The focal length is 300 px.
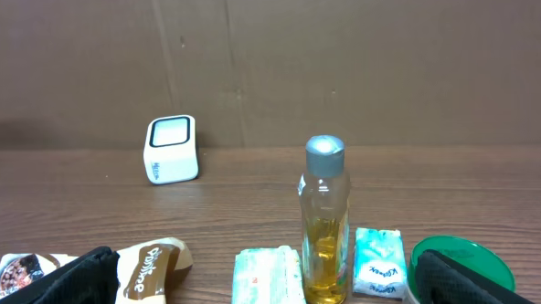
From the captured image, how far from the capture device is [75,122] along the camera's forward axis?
2.364 ft

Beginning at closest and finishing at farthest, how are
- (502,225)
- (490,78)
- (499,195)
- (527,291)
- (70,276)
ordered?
(70,276) → (527,291) → (502,225) → (499,195) → (490,78)

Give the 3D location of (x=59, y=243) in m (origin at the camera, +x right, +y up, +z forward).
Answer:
(-0.288, -0.125, 0.405)

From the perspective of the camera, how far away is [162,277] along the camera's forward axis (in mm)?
272

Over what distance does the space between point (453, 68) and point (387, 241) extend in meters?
0.379

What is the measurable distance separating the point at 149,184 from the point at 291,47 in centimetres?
36.3

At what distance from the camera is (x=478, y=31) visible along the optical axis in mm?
494

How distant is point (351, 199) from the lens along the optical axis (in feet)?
1.456

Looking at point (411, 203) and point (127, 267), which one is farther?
point (411, 203)

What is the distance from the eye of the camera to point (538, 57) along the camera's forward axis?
0.496 m

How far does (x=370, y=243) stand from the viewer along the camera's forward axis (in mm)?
320

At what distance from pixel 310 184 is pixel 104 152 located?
61.9 cm

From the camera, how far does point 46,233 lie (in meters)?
0.427

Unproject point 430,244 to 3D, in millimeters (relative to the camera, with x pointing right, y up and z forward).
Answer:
(130, -75, 236)

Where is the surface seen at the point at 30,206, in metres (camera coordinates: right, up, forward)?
(-0.405, -0.093, 0.500)

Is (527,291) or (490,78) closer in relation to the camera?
(527,291)

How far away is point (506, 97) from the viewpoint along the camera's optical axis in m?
0.530

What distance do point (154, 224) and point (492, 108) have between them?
2.030 ft

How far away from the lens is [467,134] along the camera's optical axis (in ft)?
1.868

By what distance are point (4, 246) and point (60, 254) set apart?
98 millimetres

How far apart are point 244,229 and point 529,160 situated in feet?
1.662

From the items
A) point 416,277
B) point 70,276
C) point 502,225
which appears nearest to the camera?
point 70,276

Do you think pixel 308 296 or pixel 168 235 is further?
pixel 168 235
